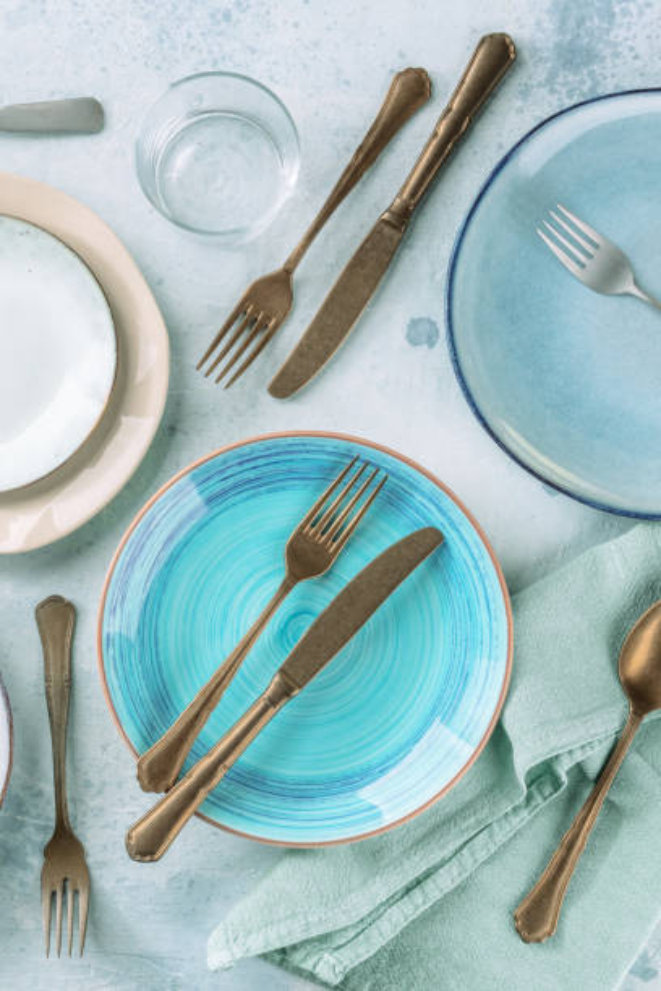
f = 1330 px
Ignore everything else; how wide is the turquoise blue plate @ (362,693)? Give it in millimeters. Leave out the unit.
219
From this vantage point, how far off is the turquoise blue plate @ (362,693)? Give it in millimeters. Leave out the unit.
718
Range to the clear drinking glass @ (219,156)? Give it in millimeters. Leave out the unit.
742
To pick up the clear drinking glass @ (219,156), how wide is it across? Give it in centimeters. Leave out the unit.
9.1
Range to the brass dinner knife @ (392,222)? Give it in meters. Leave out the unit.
0.719
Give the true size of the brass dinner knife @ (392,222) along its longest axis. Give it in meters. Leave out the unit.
0.231
